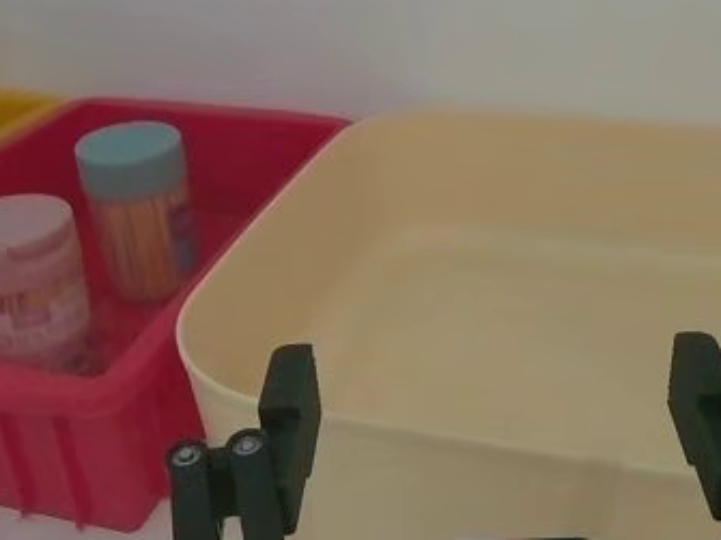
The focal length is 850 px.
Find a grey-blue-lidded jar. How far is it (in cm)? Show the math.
Pixel: (132, 162)
Endpoints: (123, 123), (158, 298)
Apparent size = √((158 − 123)² + (298 − 123)²) = 178 px
Actual size ≈ 8.4 cm
Distance from the camera = focal length × actual size ÷ apparent size = 850 × 8.4 ÷ 178 = 40.1 cm
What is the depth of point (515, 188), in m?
0.43
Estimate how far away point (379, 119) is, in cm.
41.6
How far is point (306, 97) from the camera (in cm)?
47.8
